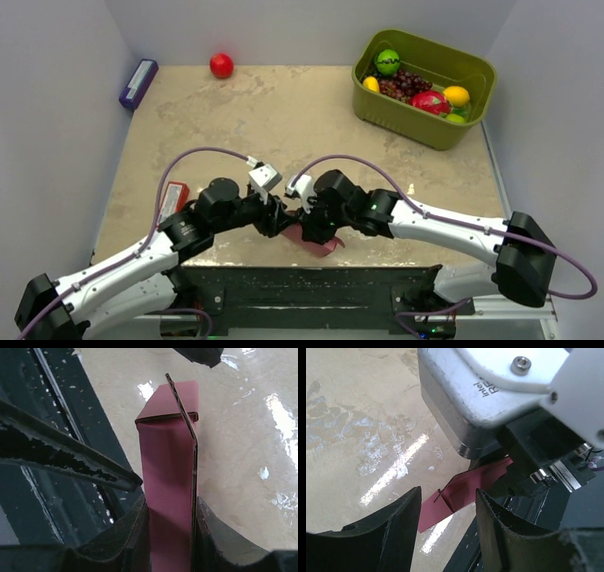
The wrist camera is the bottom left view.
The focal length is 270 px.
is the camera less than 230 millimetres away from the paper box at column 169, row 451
yes
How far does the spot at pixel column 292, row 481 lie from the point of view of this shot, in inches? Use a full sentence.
The estimated depth of the spot at pixel column 292, row 481 from the camera is 8.4 inches.
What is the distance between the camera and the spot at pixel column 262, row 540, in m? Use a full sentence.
The spot at pixel column 262, row 540 sits 0.227 metres from the camera.
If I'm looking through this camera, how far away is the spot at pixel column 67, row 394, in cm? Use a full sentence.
The range from the camera to the spot at pixel column 67, row 394 is 26.9 centimetres.
